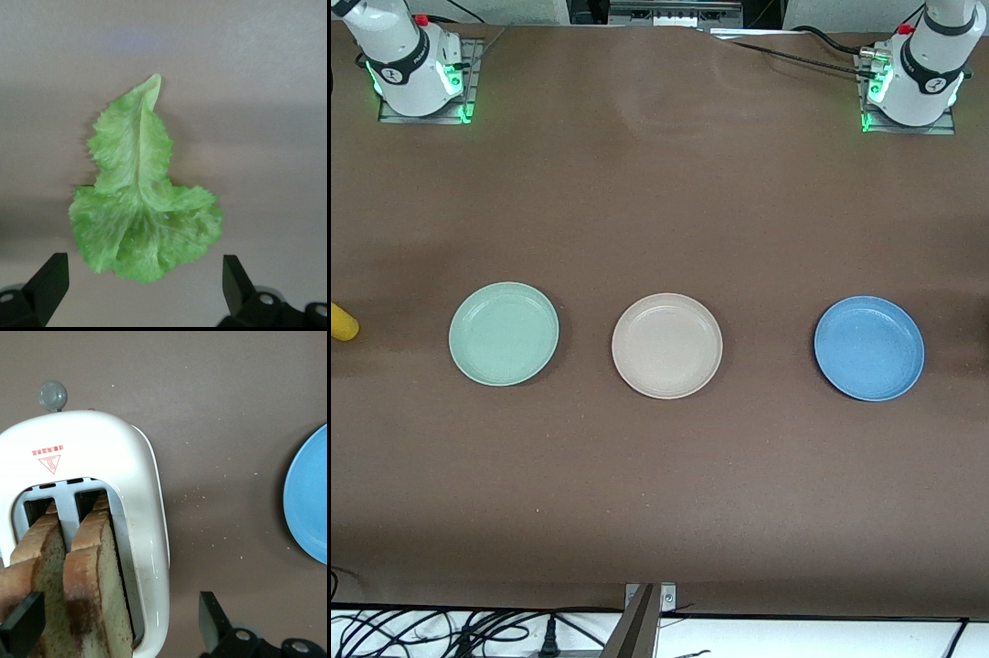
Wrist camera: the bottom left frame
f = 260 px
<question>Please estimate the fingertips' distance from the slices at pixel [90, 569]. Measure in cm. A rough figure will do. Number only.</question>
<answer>4</answer>
